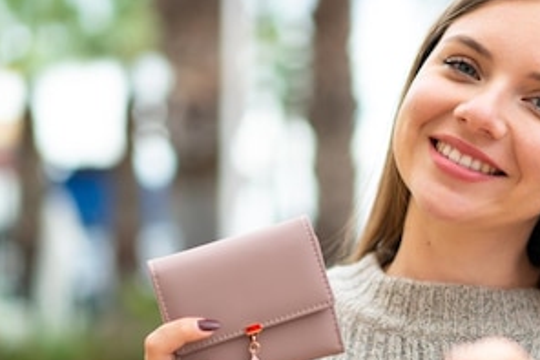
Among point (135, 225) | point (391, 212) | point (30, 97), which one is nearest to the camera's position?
point (391, 212)

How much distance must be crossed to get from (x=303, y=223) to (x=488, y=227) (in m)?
0.28

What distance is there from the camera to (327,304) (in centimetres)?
192

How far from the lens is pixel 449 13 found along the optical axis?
214 centimetres

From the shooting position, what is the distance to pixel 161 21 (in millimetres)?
14249

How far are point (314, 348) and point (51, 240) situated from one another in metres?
32.8

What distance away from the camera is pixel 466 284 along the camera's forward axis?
2136mm

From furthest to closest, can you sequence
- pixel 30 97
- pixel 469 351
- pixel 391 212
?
pixel 30 97 > pixel 391 212 > pixel 469 351

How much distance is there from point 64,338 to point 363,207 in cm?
1088

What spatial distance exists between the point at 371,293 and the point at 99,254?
34.3 metres

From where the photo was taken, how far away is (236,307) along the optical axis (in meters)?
1.90

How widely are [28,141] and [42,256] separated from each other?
275 cm

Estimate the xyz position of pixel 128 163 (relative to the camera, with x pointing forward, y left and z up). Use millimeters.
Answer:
(29457, 2804, 321)

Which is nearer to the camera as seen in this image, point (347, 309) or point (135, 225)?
point (347, 309)

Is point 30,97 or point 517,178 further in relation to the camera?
point 30,97

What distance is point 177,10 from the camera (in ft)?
46.4

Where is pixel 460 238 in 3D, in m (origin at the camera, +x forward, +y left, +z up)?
(2.13, -0.28, -0.08)

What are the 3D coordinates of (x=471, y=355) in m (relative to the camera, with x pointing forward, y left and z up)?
(1.29, -0.18, -0.15)

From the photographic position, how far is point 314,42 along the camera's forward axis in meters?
17.5

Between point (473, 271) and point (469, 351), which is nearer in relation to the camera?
point (469, 351)

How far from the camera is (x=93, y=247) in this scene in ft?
122

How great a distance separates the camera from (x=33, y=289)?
2964 cm

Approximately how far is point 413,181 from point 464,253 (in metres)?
0.17
